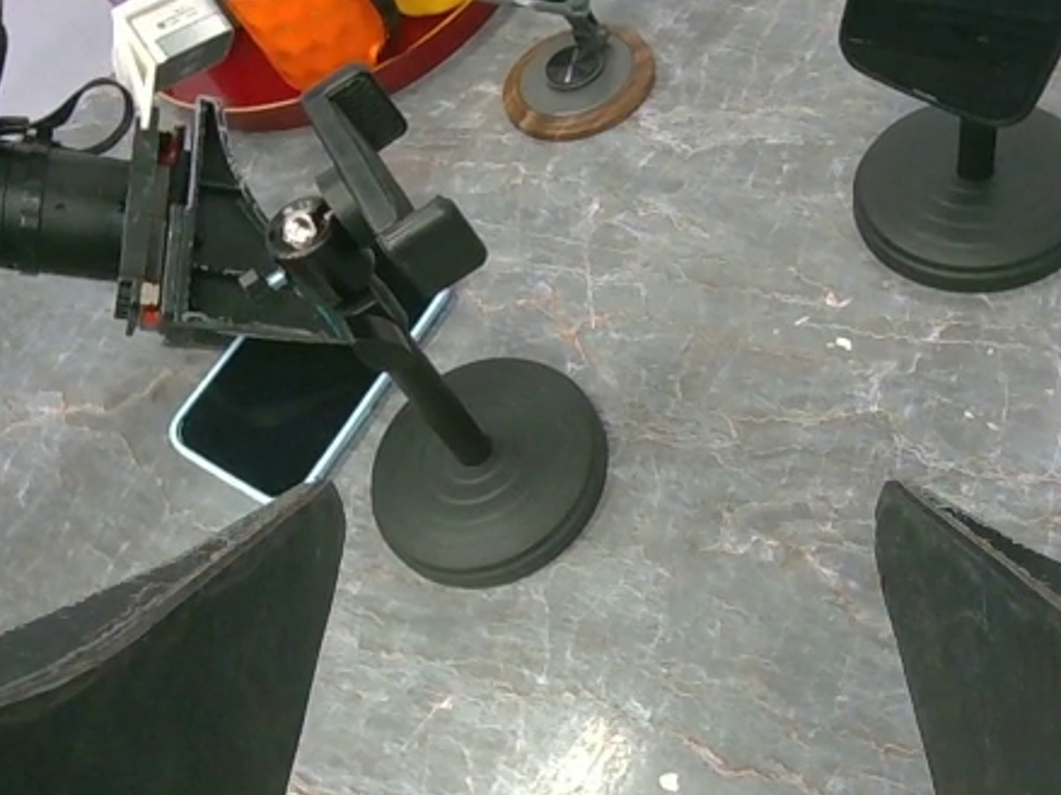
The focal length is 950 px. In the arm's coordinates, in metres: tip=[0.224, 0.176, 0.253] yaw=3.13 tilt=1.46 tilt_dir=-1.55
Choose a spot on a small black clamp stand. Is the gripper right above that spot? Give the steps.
Small black clamp stand: pixel (491, 457)
Where the gripper would land: (776, 789)
Gap right in the image ≈ -0.111 m
Gap up in the image ≈ 0.139 m
Image right, in the arm's axes = (cos(yaw), sin(yaw)) = (cos(3.13), sin(3.13)) = (-1.000, 0.012)
Image up, in the arm's axes = (-sin(yaw), cos(yaw)) = (-0.012, -1.000)
Move = gap right · image right + gap up · image up = -0.111 · (-1.000, 0.012) + 0.139 · (-0.012, -1.000) = (0.109, -0.140) m
New position = tip + move = (0.224, 0.176) + (0.109, -0.140) = (0.333, 0.036) m
Length of the move = √(0.109² + (-0.140)²) = 0.177 m
Lined up (within 0.02 m)? 0.177 ≥ 0.02, so no
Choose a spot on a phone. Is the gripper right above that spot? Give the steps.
Phone: pixel (276, 414)
Where the gripper would land: (776, 789)
Gap right in the image ≈ -0.231 m
Gap up in the image ≈ 0.184 m
Image right, in the arm's axes = (cos(yaw), sin(yaw)) = (cos(3.13), sin(3.13)) = (-1.000, 0.012)
Image up, in the arm's axes = (-sin(yaw), cos(yaw)) = (-0.012, -1.000)
Move = gap right · image right + gap up · image up = -0.231 · (-1.000, 0.012) + 0.184 · (-0.012, -1.000) = (0.229, -0.187) m
New position = tip + move = (0.224, 0.176) + (0.229, -0.187) = (0.453, -0.011) m
Length of the move = √(0.229² + (-0.187)²) = 0.296 m
Lined up (within 0.02 m)? 0.296 ≥ 0.02, so no
